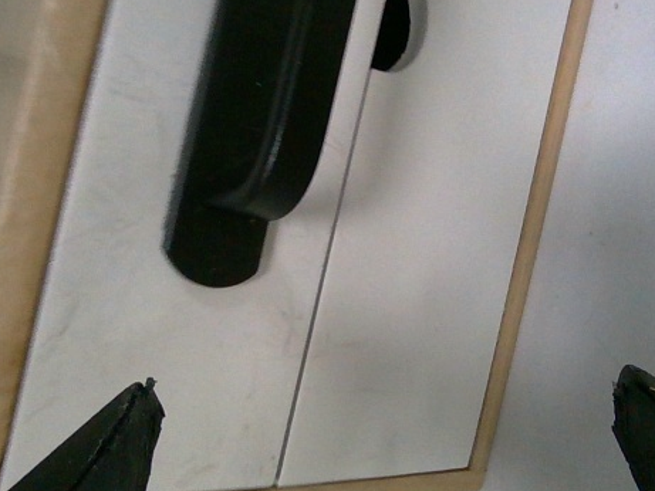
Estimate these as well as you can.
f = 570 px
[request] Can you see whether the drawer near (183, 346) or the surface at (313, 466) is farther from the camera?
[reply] surface at (313, 466)
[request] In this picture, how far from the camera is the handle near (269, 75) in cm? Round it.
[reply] 13
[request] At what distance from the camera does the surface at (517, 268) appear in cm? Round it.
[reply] 24
